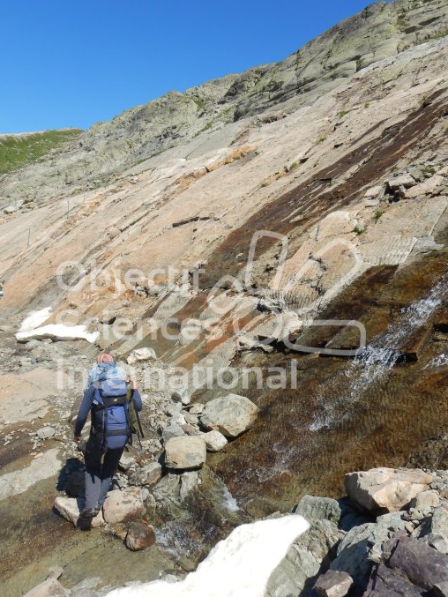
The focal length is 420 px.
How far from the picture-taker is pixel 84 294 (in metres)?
17.7

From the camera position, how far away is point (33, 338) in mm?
15605

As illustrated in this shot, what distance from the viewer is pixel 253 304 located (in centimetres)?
1209

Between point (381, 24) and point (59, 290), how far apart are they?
105ft

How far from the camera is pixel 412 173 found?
12.5 meters

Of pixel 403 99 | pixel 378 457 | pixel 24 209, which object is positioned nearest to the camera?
pixel 378 457

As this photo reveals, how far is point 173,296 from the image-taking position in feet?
49.1

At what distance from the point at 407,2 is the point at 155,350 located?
37175 millimetres

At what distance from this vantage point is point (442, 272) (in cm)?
919

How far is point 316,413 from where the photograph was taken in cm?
785

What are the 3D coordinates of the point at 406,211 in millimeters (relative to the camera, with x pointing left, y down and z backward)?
(-4891, -2332, -11532)

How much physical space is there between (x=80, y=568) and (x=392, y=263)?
876cm

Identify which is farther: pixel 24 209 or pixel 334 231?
pixel 24 209

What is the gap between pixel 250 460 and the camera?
749cm

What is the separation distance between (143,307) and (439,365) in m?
10.6

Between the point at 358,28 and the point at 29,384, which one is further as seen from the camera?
the point at 358,28

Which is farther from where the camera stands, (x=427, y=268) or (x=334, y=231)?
(x=334, y=231)

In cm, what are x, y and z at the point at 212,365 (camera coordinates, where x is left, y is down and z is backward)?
(29, 174, -1087)

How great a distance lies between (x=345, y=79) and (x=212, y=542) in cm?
3010

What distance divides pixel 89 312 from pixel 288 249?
8.29 m

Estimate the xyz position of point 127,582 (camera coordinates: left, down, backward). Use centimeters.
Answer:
(126, 369, -535)

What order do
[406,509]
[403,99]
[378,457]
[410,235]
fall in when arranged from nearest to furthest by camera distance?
[406,509], [378,457], [410,235], [403,99]

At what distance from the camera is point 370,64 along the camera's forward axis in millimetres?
28374
